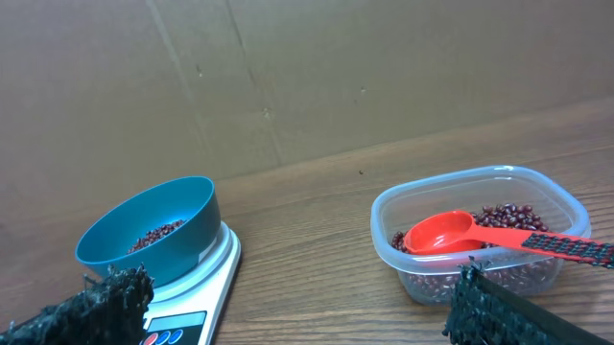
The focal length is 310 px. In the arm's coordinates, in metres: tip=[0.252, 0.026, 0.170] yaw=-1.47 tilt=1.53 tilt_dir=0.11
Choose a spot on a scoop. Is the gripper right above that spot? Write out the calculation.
Scoop: pixel (577, 249)
Spot straight below the gripper: below the picture
Offset right in the picture ≈ 0.144 m
Offset up in the picture ≈ 0.076 m
Picture right, in the arm's axes = (cos(yaw), sin(yaw)) = (cos(-1.47), sin(-1.47)) = (0.101, -0.995)
Picture up, in the arm's axes = (-sin(yaw), cos(yaw)) = (0.995, 0.101)
Move = offset right · picture right + offset up · picture up = 0.144 · (0.101, -0.995) + 0.076 · (0.995, 0.101) = (0.090, -0.136) m
Goal = tip + move = (0.252, 0.026) + (0.090, -0.136) = (0.342, -0.110) m
Distance to move = √(0.090² + (-0.136)²) = 0.163 m
Lined up (within 0.02 m)? 0.163 ≥ 0.02, so no
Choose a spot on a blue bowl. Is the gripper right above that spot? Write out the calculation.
Blue bowl: pixel (182, 199)
Spot straight below the gripper: below the picture
Offset right in the picture ≈ -0.216 m
Offset up in the picture ≈ 0.314 m
Picture right, in the arm's axes = (cos(yaw), sin(yaw)) = (cos(-1.47), sin(-1.47)) = (0.101, -0.995)
Picture up, in the arm's axes = (-sin(yaw), cos(yaw)) = (0.995, 0.101)
Move = offset right · picture right + offset up · picture up = -0.216 · (0.101, -0.995) + 0.314 · (0.995, 0.101) = (0.291, 0.247) m
Goal = tip + move = (0.252, 0.026) + (0.291, 0.247) = (0.543, 0.273) m
Distance to move = √(0.291² + 0.247²) = 0.382 m
Lined up (within 0.02 m)? 0.382 ≥ 0.02, so no
